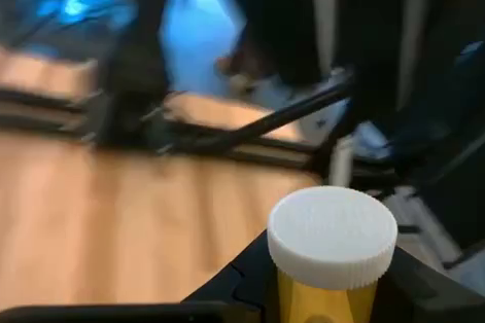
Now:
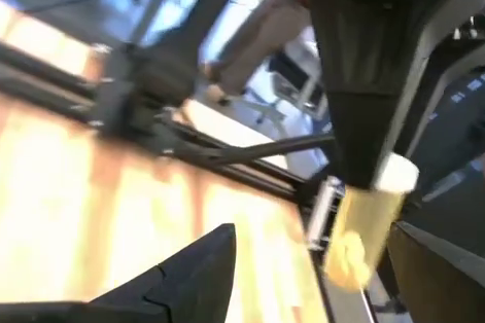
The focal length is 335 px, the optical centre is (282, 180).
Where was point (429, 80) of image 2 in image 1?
moved
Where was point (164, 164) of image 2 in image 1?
[164, 162]
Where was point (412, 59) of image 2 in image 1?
moved
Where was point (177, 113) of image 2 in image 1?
[172, 109]
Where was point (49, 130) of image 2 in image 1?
[45, 153]
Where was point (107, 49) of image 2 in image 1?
[94, 64]
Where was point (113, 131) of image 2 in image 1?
[106, 141]
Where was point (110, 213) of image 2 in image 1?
[112, 220]
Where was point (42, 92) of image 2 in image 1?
[32, 119]
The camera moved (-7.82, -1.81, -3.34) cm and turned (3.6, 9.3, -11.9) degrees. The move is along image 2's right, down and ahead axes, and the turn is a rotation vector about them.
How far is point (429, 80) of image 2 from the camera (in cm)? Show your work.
Match in image 1: it moved, so can't triangulate
Depth ~ 14.7 cm
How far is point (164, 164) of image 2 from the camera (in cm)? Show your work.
Match in image 1: (164, 162)
Lens distortion: small
Without the rotation = (164, 162) rotated by (-3.6, -9.3, 11.9) degrees = (104, 151)
Disparity in x = 104 - 164 = -60 px
Pixels from centre = 104 - 282 = -178 px
Depth = (focal length * move right - pixels from centre * move ahead) / disparity = (335 * (-7.82) - (-178) * (-3.34)) / (-60) = (-2619.7 - 594.52) / (-60) = -3214.22 / (-60) = 53.6 cm
